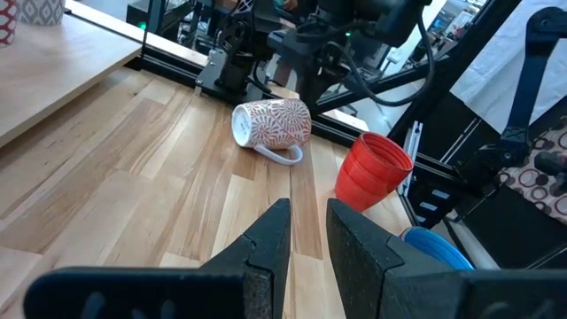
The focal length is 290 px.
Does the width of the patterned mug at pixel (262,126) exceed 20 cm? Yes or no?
no
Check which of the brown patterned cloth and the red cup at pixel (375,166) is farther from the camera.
brown patterned cloth
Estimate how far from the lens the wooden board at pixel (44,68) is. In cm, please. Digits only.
33.8
